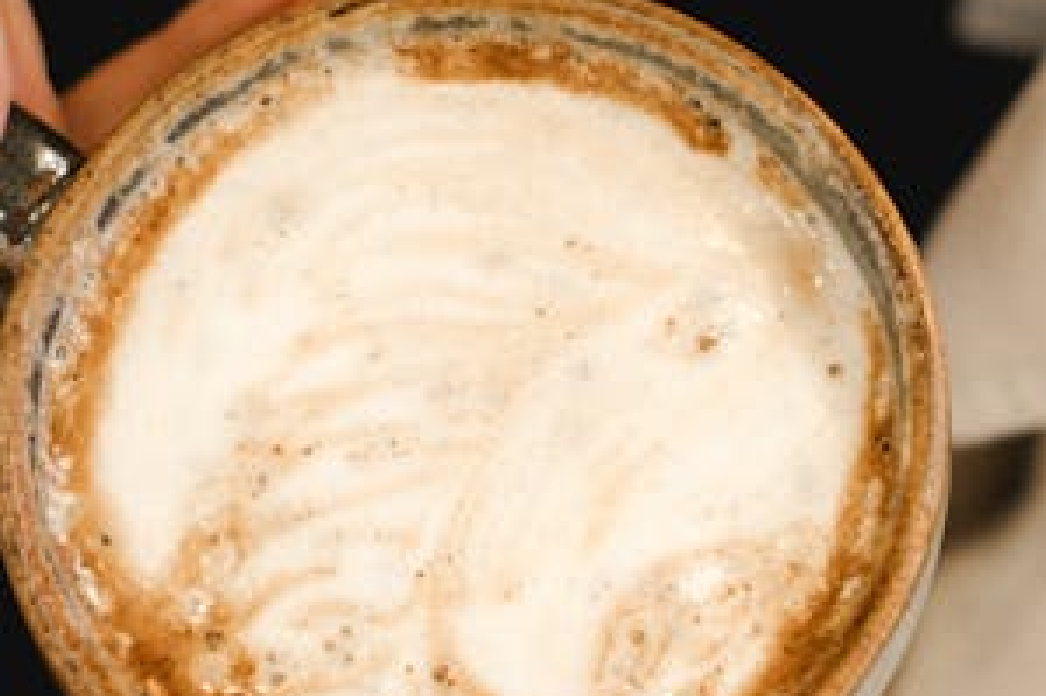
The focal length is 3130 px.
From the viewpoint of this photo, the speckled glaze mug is 33.3 cm away.
